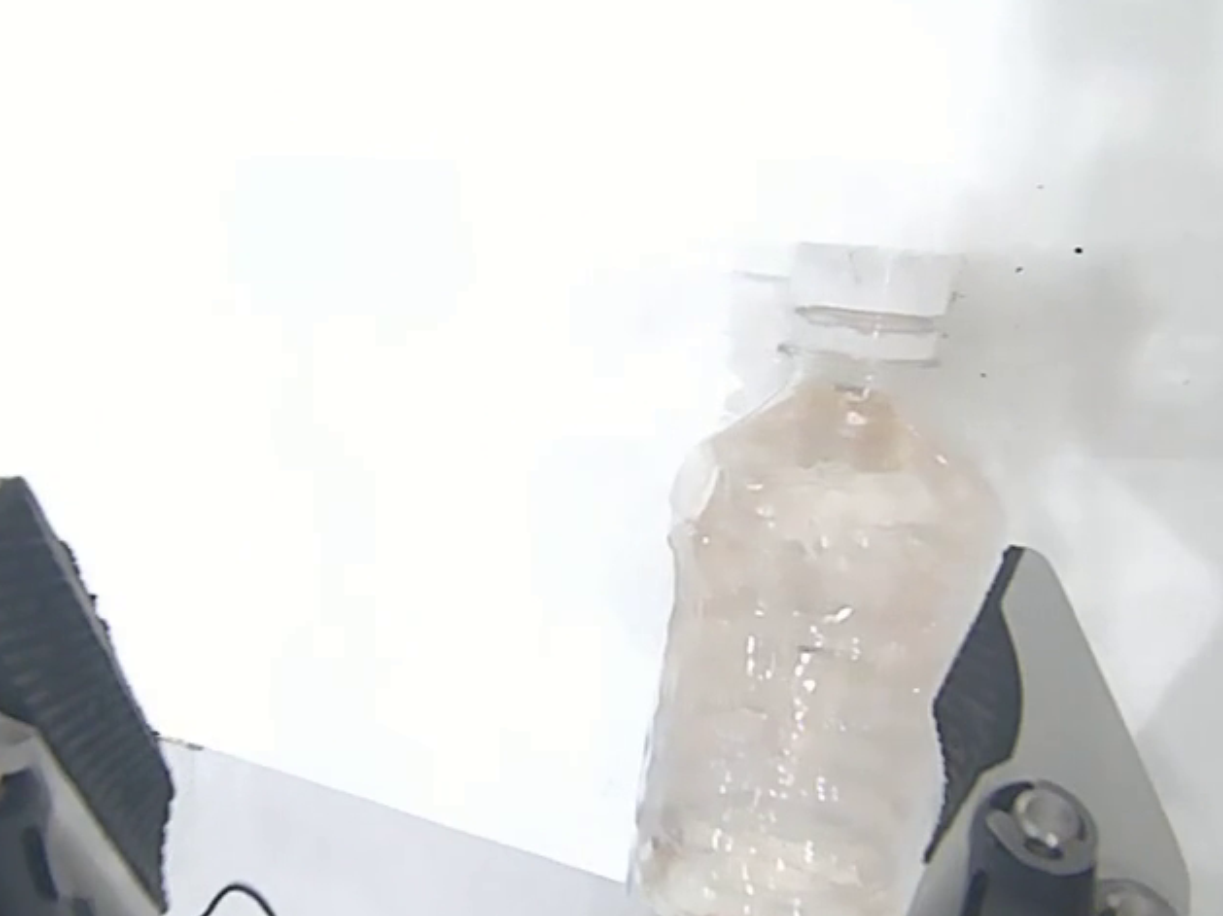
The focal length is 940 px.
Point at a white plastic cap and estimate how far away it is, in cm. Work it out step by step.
Position in the image: (860, 298)
Opposite edges: (788, 294), (945, 311)
Apparent span = sqrt((945 - 788)**2 + (311 - 294)**2) = 158 px
Real span ~ 2.9 cm
Distance from the camera = focal length * real span / apparent span = 940 * 2.9 / 158 = 17.3 cm
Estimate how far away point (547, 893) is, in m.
1.044
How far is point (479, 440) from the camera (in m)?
0.247
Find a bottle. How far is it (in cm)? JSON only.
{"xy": [835, 547], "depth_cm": 18.5}
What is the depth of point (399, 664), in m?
0.274
